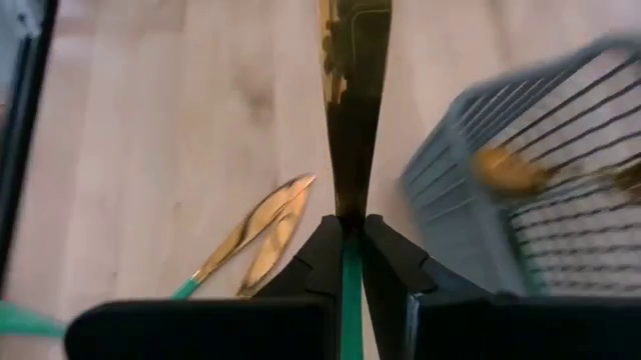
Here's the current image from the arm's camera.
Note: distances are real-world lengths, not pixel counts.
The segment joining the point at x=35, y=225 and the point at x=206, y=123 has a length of 17.6 cm.
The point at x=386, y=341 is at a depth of 7.7 cm.
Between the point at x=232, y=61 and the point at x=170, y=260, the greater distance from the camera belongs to the point at x=232, y=61.
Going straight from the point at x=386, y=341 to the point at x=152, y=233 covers 26.7 cm.
